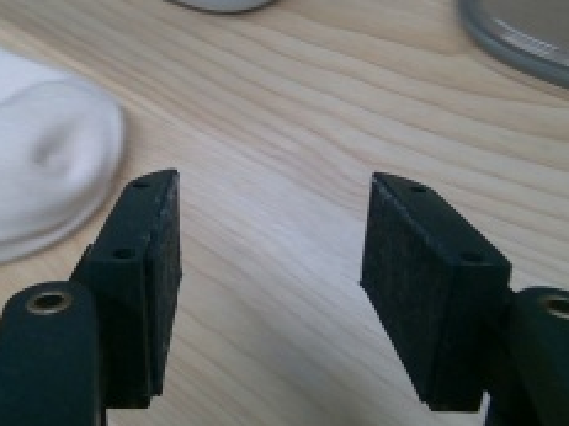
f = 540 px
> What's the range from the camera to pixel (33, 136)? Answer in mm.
154
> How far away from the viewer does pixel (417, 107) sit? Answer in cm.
17.4
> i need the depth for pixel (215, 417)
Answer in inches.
5.0
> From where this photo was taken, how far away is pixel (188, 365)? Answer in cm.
13.5
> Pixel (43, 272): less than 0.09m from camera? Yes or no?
No.
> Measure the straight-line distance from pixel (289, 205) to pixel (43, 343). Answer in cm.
10.4
